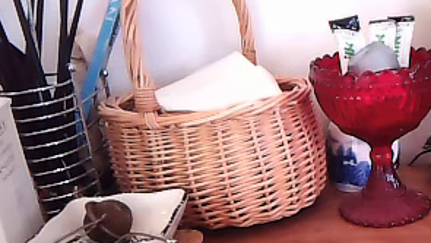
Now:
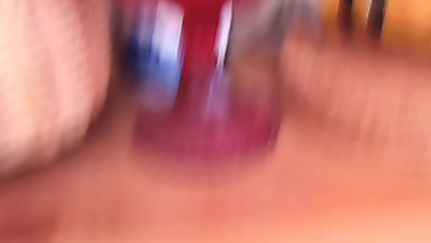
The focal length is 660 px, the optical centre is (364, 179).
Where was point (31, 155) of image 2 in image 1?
[284, 216]
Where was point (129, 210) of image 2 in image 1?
out of view
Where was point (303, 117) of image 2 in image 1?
out of view
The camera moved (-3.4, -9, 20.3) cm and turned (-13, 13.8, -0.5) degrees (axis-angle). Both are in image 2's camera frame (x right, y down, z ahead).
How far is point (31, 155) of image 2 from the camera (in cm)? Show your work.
Same point in image 1: (284, 216)
Lens distortion: small
Corrected for the turn = (284, 216) rotated by (13, -13.8, 0.5) degrees = (112, 60)
Parallax in y = 60 − 155 = -95 px
Pixels from centre = 60 − 179 = -119 px
Depth = (focal length × move down − pixels from centre × move ahead) / parallax = (660 × (-9) − (-119) × 20.3) / (-95) = (-5940 − (-2415.7)) / (-95) = -3524.3 / (-95) = 37.1 cm
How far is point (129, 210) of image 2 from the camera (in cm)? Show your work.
Same point in image 1: out of view, so can't triangulate
Depth ≈ 34.9 cm
